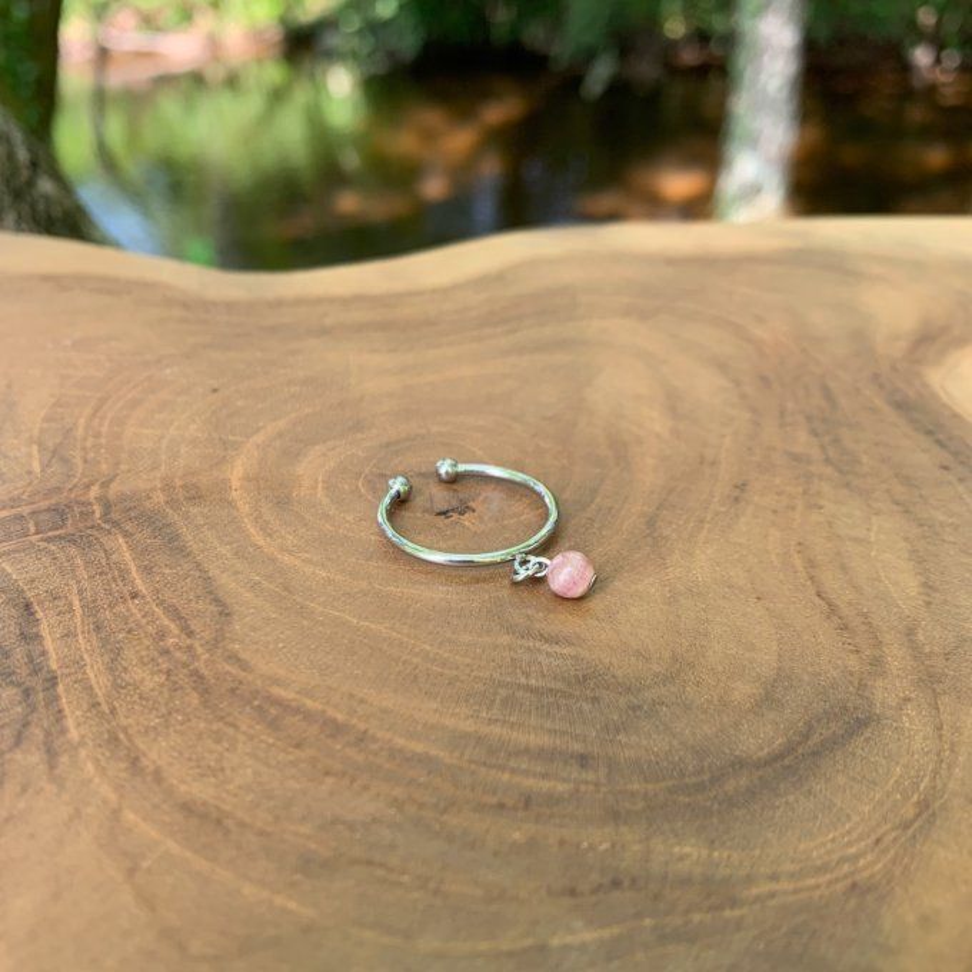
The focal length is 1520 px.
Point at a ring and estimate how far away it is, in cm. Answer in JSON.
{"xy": [526, 565], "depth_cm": 16.5}
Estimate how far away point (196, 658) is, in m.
0.149
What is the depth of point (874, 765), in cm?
14.2
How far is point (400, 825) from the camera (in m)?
0.134
